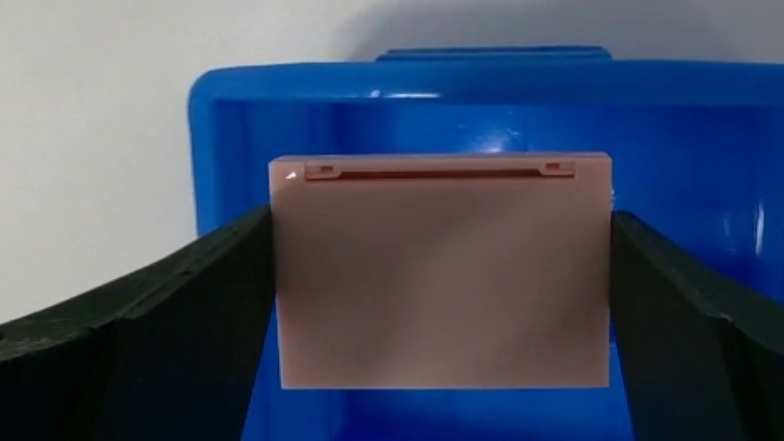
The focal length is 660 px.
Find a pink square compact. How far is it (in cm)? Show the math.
Pixel: (439, 271)
Endpoints: (276, 270), (609, 270)
Size in pixels = 609 − 276 = 333 px
Physical size ≈ 7.1 cm
Depth = focal length × physical size / size in pixels = 660 × 7.1 / 333 = 14.1 cm
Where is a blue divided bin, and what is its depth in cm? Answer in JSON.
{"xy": [756, 101], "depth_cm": 17.1}
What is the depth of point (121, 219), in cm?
33.9
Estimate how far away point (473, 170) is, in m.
0.140
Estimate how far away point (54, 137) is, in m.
0.344
